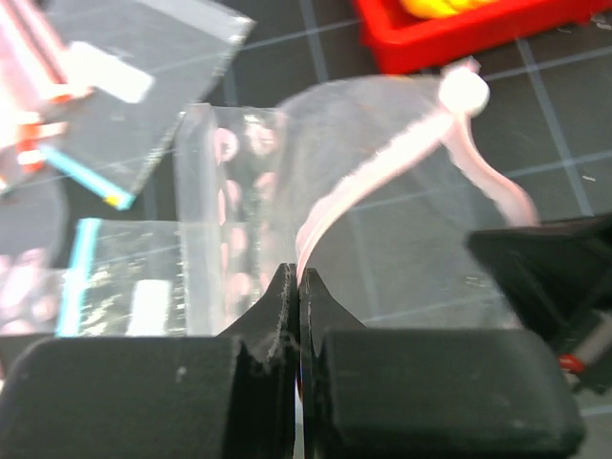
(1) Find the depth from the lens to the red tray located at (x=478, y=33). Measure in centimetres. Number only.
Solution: 35.4
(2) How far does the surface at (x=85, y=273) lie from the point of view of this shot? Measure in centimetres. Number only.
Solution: 38.3
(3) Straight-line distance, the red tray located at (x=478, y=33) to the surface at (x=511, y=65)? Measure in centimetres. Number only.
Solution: 6.1
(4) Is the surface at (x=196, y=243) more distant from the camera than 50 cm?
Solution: No
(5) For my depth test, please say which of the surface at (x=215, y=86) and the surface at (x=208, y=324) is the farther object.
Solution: surface at (x=215, y=86)
